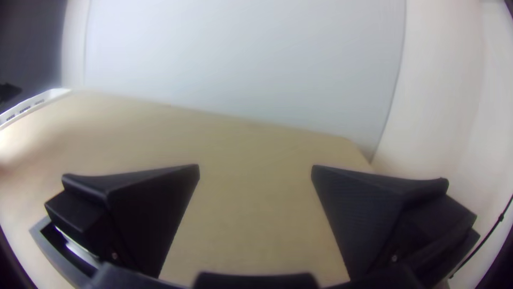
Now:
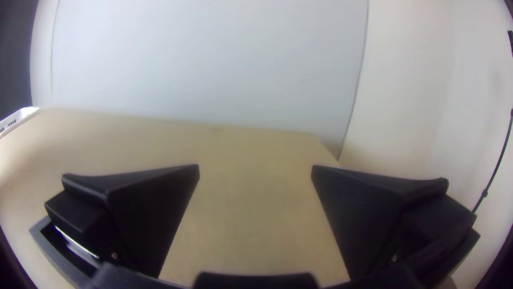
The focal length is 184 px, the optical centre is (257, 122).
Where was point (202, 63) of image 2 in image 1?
[244, 57]
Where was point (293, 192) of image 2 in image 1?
hidden
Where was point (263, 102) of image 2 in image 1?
[303, 101]
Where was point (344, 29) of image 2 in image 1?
[384, 33]
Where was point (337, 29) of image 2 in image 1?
[378, 33]
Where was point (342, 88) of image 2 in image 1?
[380, 92]
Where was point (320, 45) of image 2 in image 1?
[361, 47]
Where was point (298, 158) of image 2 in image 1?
[337, 159]
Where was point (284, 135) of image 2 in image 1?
[323, 135]
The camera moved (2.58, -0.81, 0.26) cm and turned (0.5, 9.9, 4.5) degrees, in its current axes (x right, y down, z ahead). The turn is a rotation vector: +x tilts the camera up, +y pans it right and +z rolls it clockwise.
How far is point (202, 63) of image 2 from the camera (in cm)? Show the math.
In image 1: (244, 57)
Lens distortion: small
Without the rotation = (244, 57) rotated by (-0.5, -9.9, -4.5) degrees = (206, 59)
Shift in x = 206 − 202 = 4 px, too small to triangulate
Depth ≈ 66.3 cm
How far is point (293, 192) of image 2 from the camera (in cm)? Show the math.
In image 1: hidden, so can't triangulate
Depth ≈ 30.2 cm
